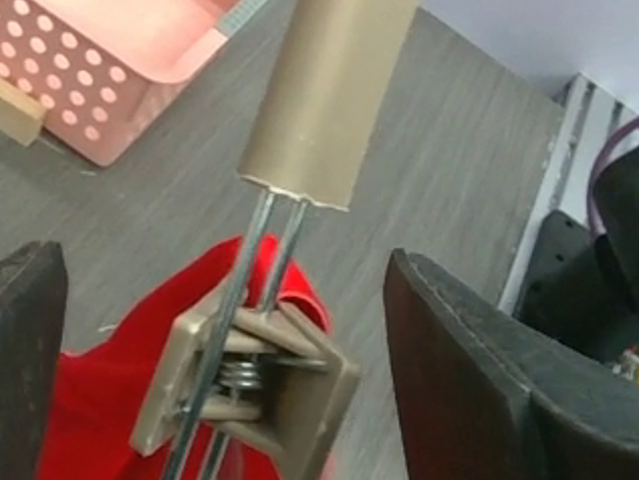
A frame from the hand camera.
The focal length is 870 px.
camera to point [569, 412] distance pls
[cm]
approx. 8.1 centimeters
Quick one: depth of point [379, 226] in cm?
approx. 55.7 centimeters
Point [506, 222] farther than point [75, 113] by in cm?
approx. 17.8 centimeters
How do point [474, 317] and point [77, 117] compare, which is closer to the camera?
point [474, 317]
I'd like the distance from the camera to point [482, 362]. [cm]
approx. 9.6 centimeters
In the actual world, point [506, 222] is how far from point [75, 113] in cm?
approx. 31.8 centimeters
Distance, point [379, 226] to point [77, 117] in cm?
approx. 20.5 centimeters
